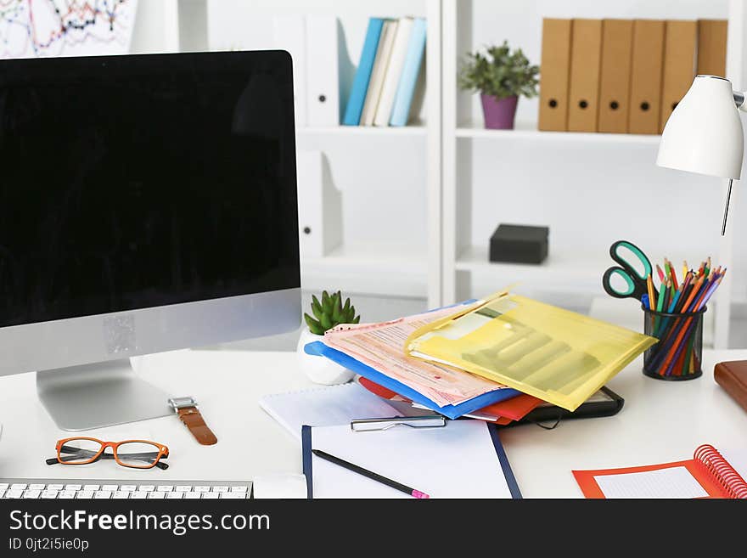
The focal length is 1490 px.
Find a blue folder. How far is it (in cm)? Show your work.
Pixel: (491, 428)
Endpoints: (302, 457), (509, 464)
Span in pixels = √((509 - 302)² + (464 - 457)²) = 207 px
Real span ≈ 22.9 cm
Depth = focal length · real span / span in pixels = 1490 · 22.9 / 207 = 164.8 cm
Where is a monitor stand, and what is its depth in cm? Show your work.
Pixel: (99, 396)
Endpoints: (36, 391), (167, 399)
Span in pixels = √((167 - 36)² + (399 - 391)²) = 131 px
Real span ≈ 16.2 cm
Depth = focal length · real span / span in pixels = 1490 · 16.2 / 131 = 184.3 cm
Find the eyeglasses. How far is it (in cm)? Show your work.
Pixel: (117, 453)
Endpoints: (47, 459), (168, 454)
Span in pixels = √((168 - 47)² + (459 - 454)²) = 121 px
Real span ≈ 13.7 cm
Depth = focal length · real span / span in pixels = 1490 · 13.7 / 121 = 168.7 cm
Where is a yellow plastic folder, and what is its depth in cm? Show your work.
Pixel: (530, 347)
Endpoints: (412, 334), (654, 342)
Span in pixels = √((654 - 412)² + (342 - 334)²) = 242 px
Real span ≈ 29.8 cm
Depth = focal length · real span / span in pixels = 1490 · 29.8 / 242 = 183.5 cm
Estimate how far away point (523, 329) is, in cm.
187.7
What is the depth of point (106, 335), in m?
1.769
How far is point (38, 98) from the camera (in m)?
1.683
